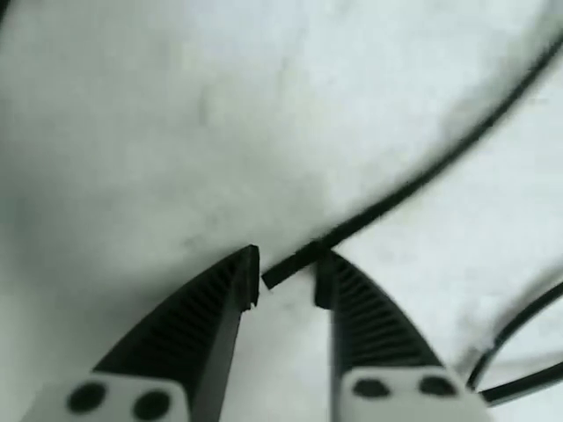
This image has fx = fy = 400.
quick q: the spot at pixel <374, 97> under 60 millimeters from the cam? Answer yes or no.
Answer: no
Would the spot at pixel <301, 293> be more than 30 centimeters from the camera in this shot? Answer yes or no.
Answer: no
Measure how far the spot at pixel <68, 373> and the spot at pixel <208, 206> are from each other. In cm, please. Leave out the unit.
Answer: 9.1
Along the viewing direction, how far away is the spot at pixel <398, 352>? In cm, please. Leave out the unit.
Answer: 8.8
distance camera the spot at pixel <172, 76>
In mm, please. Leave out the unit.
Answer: 110
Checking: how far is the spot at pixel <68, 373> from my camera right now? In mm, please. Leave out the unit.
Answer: 153
